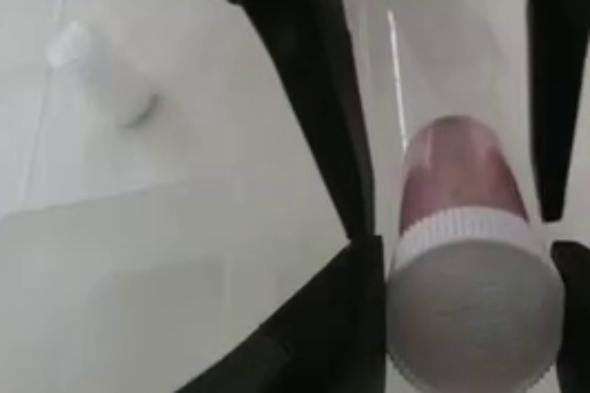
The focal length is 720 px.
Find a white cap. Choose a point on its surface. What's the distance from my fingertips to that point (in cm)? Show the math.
Where the fingertips would meet: pixel (472, 270), depth ≈ 11.0 cm
White cap: pixel (475, 294), depth ≈ 9.0 cm
Forward = object depth - fingertip depth = 9.0 - 11.0 = -2.0 cm
Right of the fingertips ≈ -0.1 cm
Down from the fingertips ≈ 0.0 cm
Total distance = √(forward² + right² + down²) = √((-2.0)² + (-0.1)² + 0.0²) = 2.0 cm
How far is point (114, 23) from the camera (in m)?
0.46
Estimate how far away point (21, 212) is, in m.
0.41
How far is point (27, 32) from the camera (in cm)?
47.4
